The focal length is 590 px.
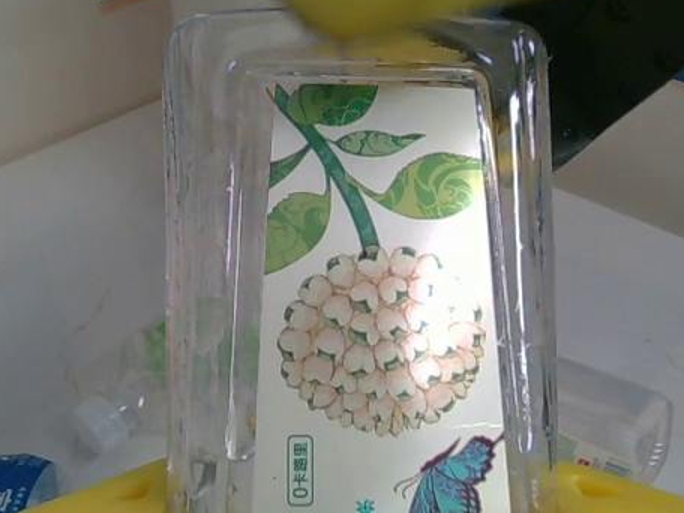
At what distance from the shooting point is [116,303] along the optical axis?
0.454 m

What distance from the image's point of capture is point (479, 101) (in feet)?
0.243

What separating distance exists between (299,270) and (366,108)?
2.2 cm

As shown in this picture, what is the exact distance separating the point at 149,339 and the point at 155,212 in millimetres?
158

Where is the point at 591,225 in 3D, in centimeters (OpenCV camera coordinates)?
(25.6, -3.1, 59.8)

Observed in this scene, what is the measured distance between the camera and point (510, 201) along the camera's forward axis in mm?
72

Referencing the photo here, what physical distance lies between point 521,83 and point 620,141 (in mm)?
661

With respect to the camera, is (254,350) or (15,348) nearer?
(254,350)

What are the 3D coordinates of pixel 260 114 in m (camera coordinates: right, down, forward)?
(-0.010, -0.018, 0.074)

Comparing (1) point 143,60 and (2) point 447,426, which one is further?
(1) point 143,60

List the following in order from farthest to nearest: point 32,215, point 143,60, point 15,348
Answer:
point 143,60 > point 32,215 > point 15,348

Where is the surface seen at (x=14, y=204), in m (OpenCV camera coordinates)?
(-0.295, -0.046, 0.535)

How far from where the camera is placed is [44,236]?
506 mm

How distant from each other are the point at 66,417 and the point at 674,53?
38.1cm

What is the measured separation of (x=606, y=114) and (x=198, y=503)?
0.428ft

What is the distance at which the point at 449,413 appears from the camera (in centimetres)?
6.8

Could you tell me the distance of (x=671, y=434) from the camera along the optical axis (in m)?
0.403

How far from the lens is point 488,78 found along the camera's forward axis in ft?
0.245

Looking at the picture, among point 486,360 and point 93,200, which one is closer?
point 486,360

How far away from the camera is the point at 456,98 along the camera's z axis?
0.244 ft

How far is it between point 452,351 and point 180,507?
39 millimetres

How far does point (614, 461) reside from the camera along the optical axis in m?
0.378

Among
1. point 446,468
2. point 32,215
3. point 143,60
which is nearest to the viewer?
point 446,468
